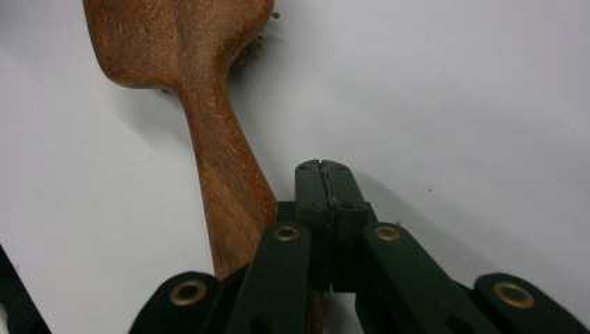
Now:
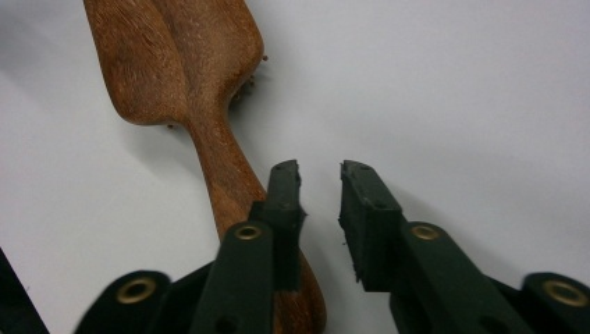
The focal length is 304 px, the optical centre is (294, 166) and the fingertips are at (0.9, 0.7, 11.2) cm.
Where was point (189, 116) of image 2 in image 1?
[181, 80]
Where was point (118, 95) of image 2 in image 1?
[103, 50]
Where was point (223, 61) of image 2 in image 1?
[223, 16]
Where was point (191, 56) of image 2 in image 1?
[186, 7]
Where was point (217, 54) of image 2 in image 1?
[217, 7]
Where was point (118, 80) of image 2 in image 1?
[103, 31]
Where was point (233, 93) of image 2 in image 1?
[234, 56]
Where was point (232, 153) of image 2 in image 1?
[228, 128]
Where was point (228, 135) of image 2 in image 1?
[225, 107]
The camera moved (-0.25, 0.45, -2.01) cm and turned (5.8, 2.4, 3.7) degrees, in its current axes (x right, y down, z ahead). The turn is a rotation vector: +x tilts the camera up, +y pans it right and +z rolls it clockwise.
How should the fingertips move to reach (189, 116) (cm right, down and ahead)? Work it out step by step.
Match in image 1: (181, 80)
Lens distortion: small
With the camera's turn undone = (181, 80) rotated by (-5.8, -2.4, -3.7) degrees = (165, 119)
Parallax in x = 165 − 189 = -24 px
Pixels from centre = 165 − 294 = -129 px
Depth = (focal length × move right − pixels from centre × move ahead) / parallax = (304 × (-0.25) − (-129) × (-2.01)) / (-24) = (-76 − 259.29) / (-24) = -335.29 / (-24) = 14.0 cm
Right of the camera = (x − centre x) × depth / focal length = (189 − 294) × 14.0 / 304 = -4.8 cm
Down from the camera = (y − centre y) × depth / focal length = (116 − 166) × 14.0 / 304 = -2.3 cm
Offset = (right, down, depth) − fingertips = (-4.8, -2.3, 14.0) − (0.9, 0.7, 11.2) = (-5.7, -3.0, 2.8) cm
Between the fingers? no
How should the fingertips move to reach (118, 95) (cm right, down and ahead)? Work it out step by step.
Match in image 1: (103, 50)
Lens distortion: small
With the camera's turn undone = (103, 50) rotated by (-5.8, -2.4, -3.7) degrees = (85, 94)
Parallax in x = 85 − 118 = -33 px
Pixels from centre = 85 − 294 = -209 px
Depth = (focal length × move right − pixels from centre × move ahead) / parallax = (304 × (-0.25) − (-209) × (-2.01)) / (-33) = (-76 − 420.09) / (-33) = -496.09 / (-33) = 15.0 cm
Right of the camera ≈ -8.8 cm
Down from the camera ≈ -3.6 cm
Offset = (right, down, depth) − fingertips = (-8.8, -3.6, 15.0) − (0.9, 0.7, 11.2) = (-9.7, -4.3, 3.8) cm
Between the fingers? no
